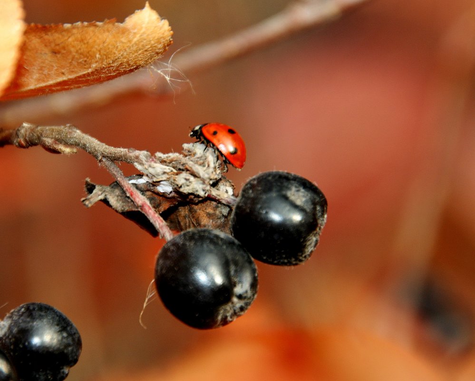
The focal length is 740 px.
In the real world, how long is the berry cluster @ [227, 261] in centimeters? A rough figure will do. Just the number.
2
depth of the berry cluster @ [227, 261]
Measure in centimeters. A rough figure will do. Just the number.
7
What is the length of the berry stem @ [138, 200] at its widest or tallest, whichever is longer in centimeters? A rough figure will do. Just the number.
1
